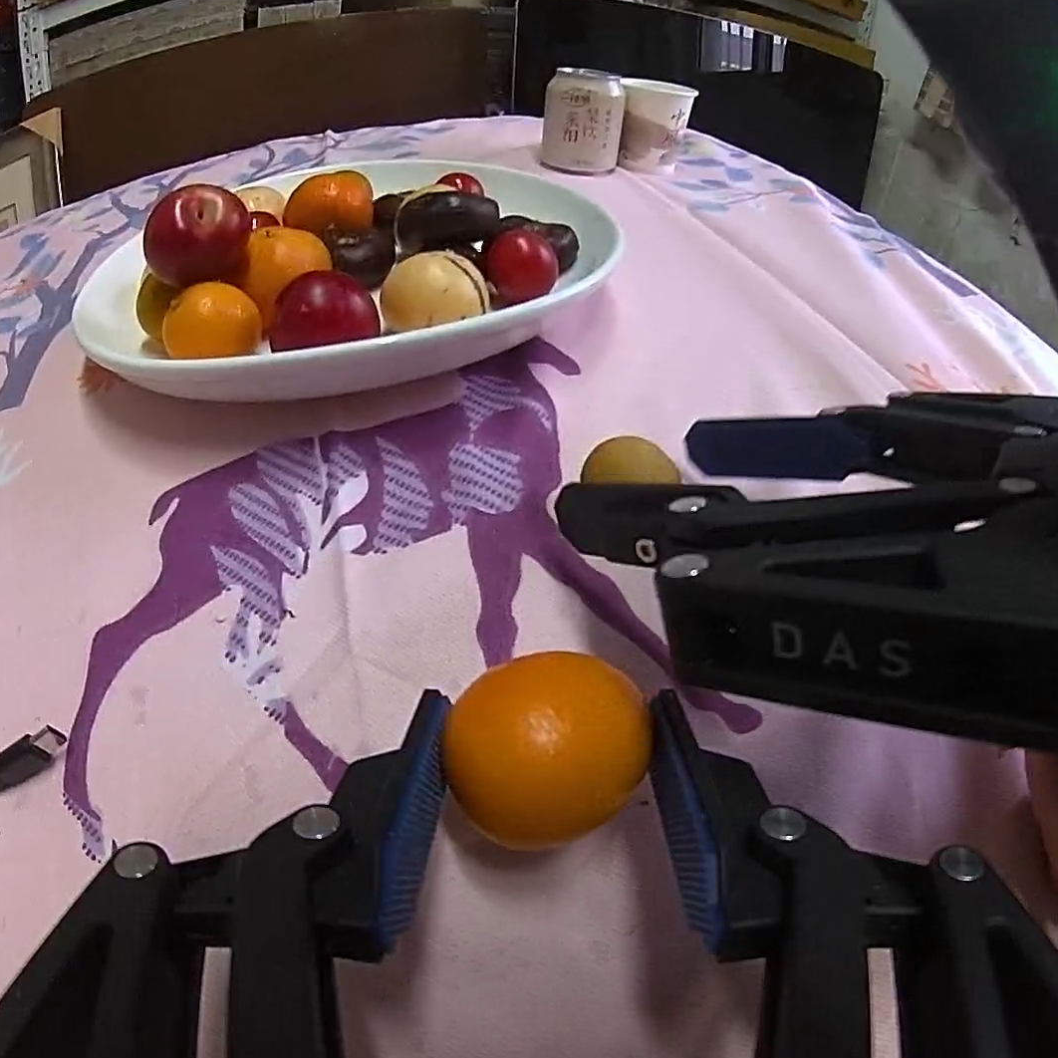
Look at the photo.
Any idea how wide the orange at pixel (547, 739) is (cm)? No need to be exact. Maybe 4 centimeters.
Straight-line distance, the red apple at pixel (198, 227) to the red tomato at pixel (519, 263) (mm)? Looks like 125 millimeters.
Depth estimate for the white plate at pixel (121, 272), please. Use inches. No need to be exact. It's 9 inches away.
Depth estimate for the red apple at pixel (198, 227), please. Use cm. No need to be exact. The red apple at pixel (198, 227) sits about 16 centimeters away.
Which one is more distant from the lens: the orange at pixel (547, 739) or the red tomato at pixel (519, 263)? I think the red tomato.
